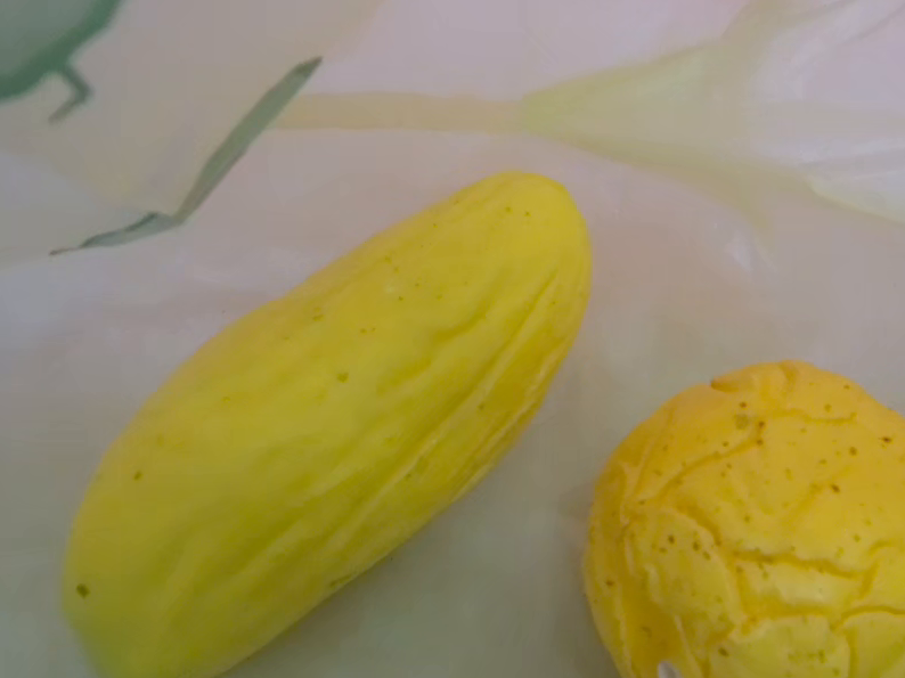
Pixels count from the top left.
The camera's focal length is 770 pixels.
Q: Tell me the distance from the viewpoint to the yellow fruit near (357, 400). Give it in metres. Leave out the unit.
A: 0.146
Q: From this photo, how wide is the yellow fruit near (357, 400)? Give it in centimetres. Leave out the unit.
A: 5.2
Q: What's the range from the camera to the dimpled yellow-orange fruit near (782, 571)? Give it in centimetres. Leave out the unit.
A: 12.3
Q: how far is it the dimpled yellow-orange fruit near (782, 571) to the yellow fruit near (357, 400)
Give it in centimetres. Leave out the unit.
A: 8.1
